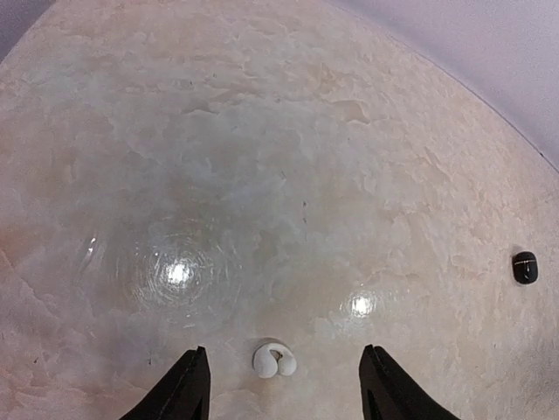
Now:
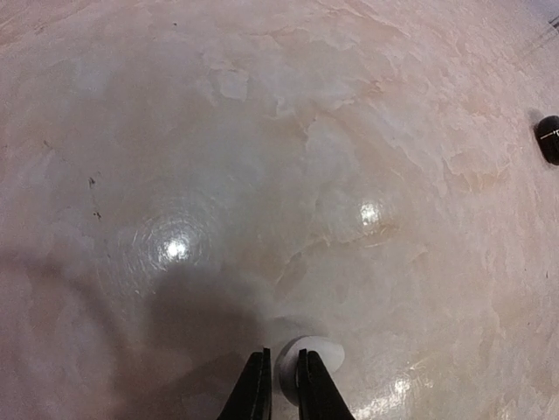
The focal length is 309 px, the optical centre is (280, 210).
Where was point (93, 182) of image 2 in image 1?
[304, 204]
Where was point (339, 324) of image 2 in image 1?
[386, 309]
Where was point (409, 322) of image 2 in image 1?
[414, 325]
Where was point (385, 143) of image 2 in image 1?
[424, 237]
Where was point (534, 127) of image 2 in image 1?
[513, 256]
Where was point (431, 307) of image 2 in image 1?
[425, 323]
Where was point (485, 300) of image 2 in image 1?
[452, 336]
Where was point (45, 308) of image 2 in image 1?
[265, 252]
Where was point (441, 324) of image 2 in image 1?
[428, 334]
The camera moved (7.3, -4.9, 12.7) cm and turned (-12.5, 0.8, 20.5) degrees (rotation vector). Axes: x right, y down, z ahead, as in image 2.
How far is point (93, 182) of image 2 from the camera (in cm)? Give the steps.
Match in image 1: (304, 204)
Lens distortion: too large to triangulate
Depth: about 9.9 cm
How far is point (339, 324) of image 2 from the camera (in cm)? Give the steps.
Match in image 1: (386, 309)
Lens distortion: too large to triangulate
Depth: about 11.3 cm
